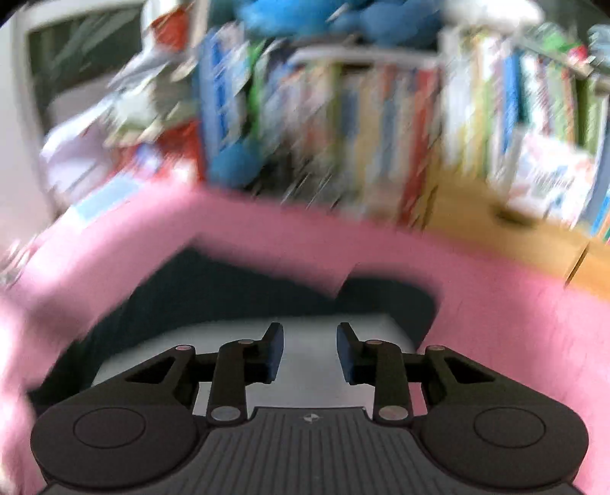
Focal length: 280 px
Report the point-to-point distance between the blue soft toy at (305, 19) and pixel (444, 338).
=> 43.7 cm
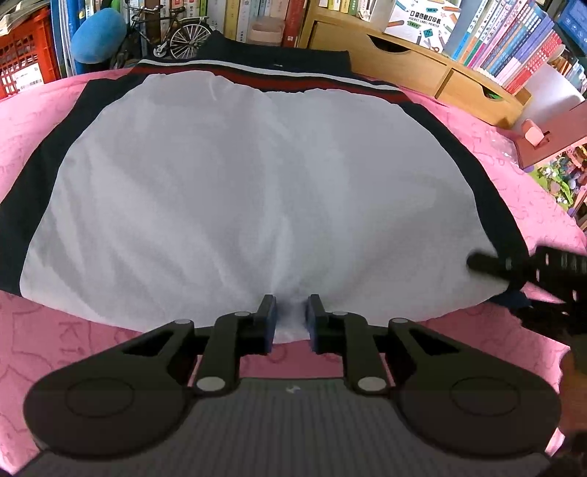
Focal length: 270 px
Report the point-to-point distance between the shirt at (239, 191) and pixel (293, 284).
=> 7.0 cm
